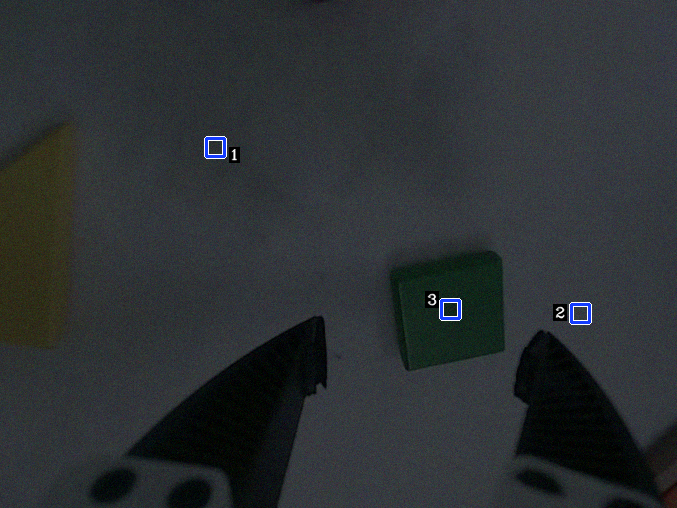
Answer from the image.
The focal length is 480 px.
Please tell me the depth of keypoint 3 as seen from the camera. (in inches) 6.8
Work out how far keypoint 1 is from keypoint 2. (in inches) 6.1
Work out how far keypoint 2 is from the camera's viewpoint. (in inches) 7.6
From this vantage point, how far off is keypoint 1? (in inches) 5.6
